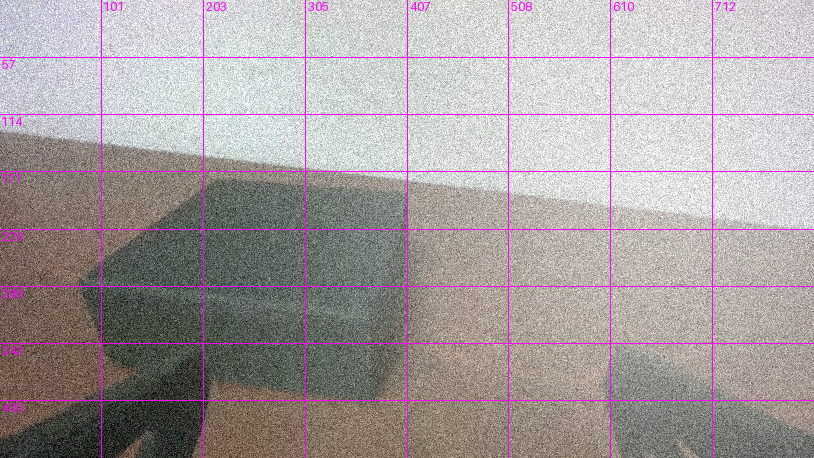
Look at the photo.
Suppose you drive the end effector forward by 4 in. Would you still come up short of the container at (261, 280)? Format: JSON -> {"value": true}
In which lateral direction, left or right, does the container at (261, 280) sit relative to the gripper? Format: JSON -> {"value": "left"}
